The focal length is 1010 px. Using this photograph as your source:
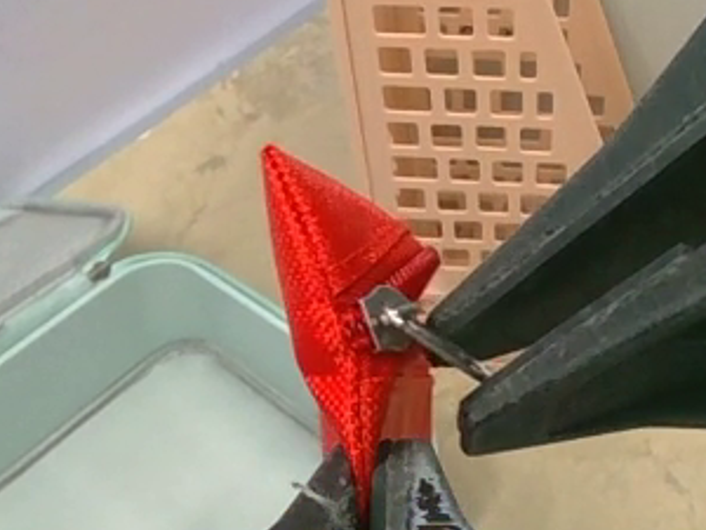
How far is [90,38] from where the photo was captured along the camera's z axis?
73.8 cm

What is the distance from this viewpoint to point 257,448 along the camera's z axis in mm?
559

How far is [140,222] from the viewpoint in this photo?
2.333 feet

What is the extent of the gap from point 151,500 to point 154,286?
117 mm

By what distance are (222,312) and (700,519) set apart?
0.276 metres

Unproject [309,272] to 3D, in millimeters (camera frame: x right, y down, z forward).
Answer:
(-5, 1, 135)

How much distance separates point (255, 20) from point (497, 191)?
425 millimetres

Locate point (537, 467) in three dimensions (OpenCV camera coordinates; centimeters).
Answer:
(10.0, 10.9, 53.6)

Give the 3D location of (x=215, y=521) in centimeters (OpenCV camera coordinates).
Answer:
(-7.0, 13.4, 53.2)

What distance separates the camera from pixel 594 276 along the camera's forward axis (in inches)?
5.65

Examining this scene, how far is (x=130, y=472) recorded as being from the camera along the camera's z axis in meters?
0.559

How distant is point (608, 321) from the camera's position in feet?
0.423

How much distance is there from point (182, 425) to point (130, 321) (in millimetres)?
65

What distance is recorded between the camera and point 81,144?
770mm

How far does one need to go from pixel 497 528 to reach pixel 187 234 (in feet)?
0.993

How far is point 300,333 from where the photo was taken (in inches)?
5.48

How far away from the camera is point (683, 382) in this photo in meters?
0.143

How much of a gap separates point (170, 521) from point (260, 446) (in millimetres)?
61
